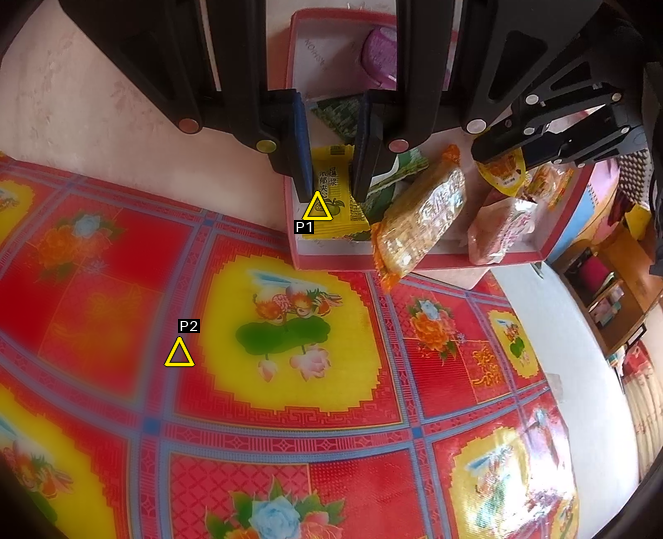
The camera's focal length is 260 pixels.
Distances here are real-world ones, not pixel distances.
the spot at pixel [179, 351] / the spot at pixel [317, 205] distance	10 cm
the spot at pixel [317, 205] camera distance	12 cm
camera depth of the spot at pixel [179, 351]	10 cm
